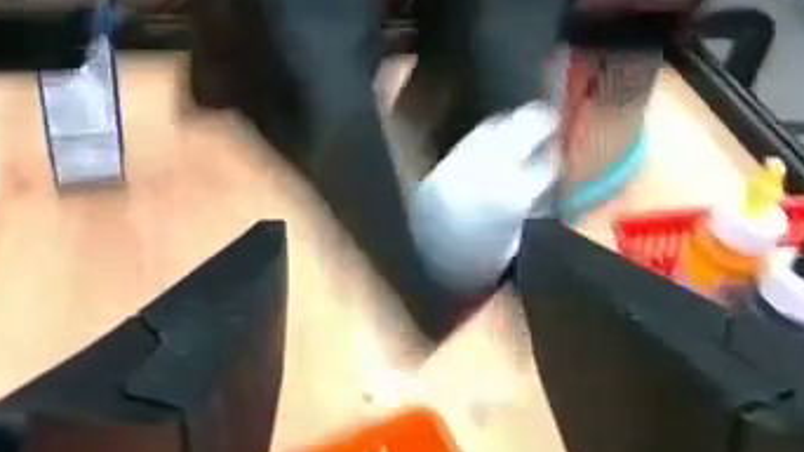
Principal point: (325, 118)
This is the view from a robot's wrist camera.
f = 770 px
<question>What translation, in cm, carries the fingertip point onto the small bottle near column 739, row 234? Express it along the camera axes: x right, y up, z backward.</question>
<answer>(16.5, -3.0, -21.5)</answer>
